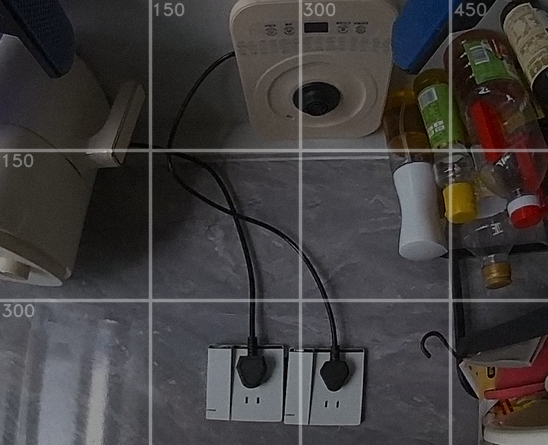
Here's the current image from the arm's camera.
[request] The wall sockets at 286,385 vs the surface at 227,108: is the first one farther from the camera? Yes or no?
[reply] No
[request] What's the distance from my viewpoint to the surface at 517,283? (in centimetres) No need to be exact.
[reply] I'd estimate 44 centimeters.
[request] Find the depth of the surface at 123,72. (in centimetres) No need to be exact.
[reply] Approximately 45 centimeters.
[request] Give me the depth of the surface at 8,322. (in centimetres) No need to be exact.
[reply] 47 centimeters or so.
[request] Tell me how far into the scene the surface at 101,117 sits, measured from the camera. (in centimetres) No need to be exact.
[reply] Its depth is about 46 centimeters.
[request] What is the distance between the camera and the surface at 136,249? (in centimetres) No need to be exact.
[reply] Estimated at 51 centimeters.
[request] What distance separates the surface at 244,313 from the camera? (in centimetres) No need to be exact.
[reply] Around 47 centimeters.
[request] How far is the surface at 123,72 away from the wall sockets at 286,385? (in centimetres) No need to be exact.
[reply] It comes to 42 centimeters.
